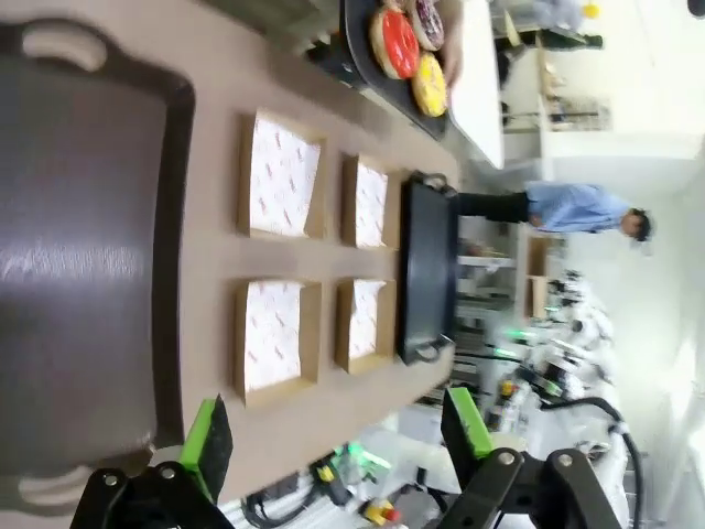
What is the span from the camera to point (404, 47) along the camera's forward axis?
1.554 ft

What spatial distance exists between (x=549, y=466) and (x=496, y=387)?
258.6cm

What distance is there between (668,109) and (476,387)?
12.360 feet

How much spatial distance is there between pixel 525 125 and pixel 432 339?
11.610ft

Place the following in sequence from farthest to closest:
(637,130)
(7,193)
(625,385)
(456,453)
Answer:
(625,385) → (637,130) → (7,193) → (456,453)

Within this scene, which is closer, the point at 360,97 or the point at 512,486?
the point at 512,486

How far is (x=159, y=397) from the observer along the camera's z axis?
363mm

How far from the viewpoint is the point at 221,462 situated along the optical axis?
0.11 meters

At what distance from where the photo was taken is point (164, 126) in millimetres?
356

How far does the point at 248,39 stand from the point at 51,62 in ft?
0.86

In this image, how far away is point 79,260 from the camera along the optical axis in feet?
0.97

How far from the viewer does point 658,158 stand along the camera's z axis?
3103 mm

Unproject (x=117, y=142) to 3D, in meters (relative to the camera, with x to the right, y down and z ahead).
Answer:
(-0.213, -0.121, 0.318)

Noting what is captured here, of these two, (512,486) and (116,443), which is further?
(116,443)

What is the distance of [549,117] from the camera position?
3.70m

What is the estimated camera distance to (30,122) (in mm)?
244

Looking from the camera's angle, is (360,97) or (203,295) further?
(360,97)

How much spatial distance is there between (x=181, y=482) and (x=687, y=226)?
503.6cm

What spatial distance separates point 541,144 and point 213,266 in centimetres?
392.5

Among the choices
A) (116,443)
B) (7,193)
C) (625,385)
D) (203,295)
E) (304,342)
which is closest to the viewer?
(7,193)

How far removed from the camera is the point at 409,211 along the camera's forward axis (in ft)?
2.54

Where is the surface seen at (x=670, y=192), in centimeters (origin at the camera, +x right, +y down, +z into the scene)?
(374.4, -92.5, 345.1)

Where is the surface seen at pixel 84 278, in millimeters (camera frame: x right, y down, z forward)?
(-229, 5, 300)
